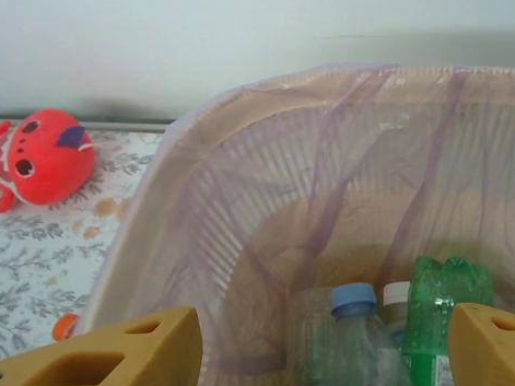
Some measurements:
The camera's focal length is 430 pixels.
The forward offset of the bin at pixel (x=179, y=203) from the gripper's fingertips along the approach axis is 107 mm.
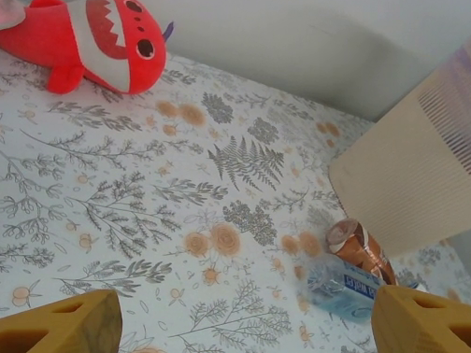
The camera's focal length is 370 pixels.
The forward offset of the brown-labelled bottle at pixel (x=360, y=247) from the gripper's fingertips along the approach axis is 337 mm.
